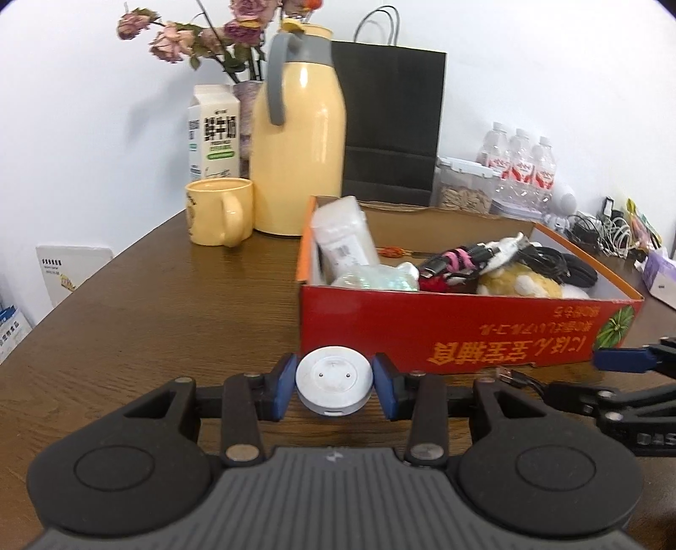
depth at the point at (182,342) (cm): 23.0
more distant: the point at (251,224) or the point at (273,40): point at (251,224)
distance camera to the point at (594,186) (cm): 60.9
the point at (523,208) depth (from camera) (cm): 54.2
